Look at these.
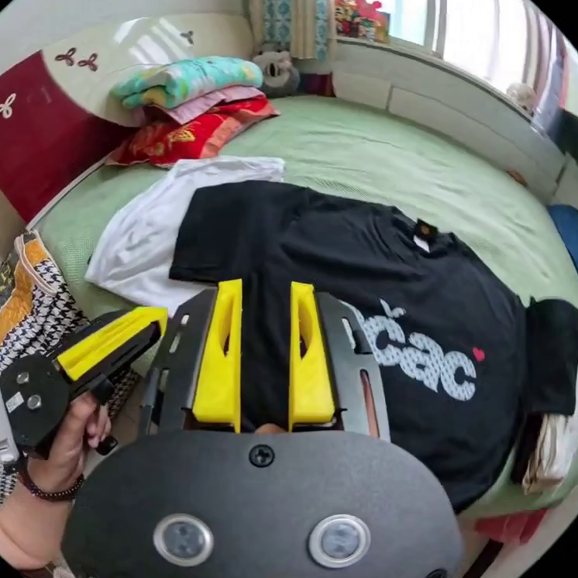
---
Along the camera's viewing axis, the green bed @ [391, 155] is 56.6 centimeters out.
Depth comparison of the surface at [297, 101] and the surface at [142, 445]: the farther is the surface at [297, 101].
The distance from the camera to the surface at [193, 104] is 46.7 centimeters.
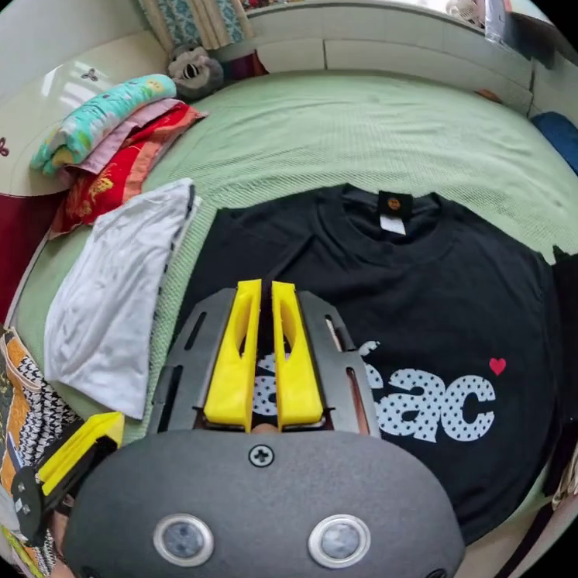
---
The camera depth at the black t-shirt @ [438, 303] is 20.8 centimeters.
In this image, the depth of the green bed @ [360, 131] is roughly 38.3 centimeters.
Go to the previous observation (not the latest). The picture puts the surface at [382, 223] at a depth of 37.1 centimeters.
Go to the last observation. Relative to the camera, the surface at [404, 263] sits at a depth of 23.4 centimeters.
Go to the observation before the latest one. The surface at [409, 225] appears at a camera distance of 36.8 centimeters.
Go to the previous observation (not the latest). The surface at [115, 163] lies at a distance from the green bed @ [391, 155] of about 88.1 centimeters.
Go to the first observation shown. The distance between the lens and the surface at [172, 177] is 37.4 centimeters.
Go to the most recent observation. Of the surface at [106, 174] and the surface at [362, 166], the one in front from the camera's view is the surface at [362, 166].
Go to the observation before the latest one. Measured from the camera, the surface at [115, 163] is 48.1 centimeters away.
